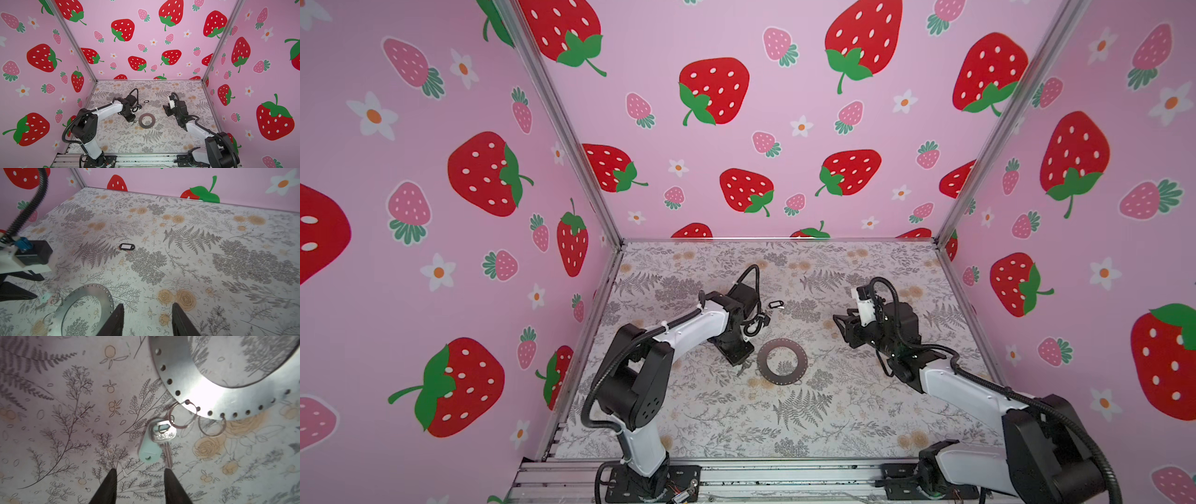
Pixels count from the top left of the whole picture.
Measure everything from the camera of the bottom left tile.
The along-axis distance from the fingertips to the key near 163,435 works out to 3.3 centimeters.
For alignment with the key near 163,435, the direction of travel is right.
